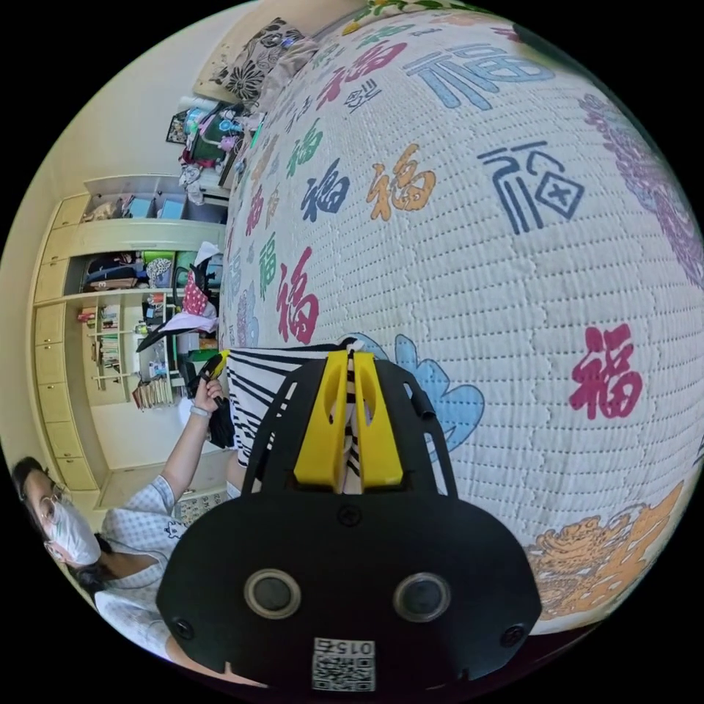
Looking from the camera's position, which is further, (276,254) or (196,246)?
(196,246)

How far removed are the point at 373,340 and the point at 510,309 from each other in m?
0.102

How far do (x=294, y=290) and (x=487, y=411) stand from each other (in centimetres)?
23.8

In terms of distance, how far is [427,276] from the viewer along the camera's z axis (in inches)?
4.98

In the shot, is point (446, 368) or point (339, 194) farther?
point (339, 194)

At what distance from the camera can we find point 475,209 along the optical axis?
93 millimetres

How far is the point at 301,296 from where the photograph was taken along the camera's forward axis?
23.5cm

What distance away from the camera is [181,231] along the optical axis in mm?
1583

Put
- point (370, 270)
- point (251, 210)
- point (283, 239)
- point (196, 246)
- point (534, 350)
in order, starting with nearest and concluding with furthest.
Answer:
point (534, 350), point (370, 270), point (283, 239), point (251, 210), point (196, 246)

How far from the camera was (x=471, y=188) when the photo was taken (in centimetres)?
9.1

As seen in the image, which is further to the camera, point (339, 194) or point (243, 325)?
point (243, 325)

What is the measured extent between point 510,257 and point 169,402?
107.26 inches

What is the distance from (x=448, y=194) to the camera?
10.4 cm

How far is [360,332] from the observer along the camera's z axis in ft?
0.574

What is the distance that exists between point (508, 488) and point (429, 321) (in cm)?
12.4

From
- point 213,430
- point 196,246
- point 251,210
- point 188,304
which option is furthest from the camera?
point 196,246

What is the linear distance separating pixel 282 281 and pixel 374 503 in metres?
0.287

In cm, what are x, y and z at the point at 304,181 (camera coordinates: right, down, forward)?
(-6.2, -24.3, 22.1)

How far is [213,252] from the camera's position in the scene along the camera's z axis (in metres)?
1.005

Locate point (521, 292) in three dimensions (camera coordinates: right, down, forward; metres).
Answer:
(0.094, -0.035, 0.086)

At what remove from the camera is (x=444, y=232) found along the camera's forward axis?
11.2 cm

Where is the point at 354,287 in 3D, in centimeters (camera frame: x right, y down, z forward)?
(0.5, -6.1, 17.5)

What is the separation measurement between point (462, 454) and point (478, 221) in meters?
0.148
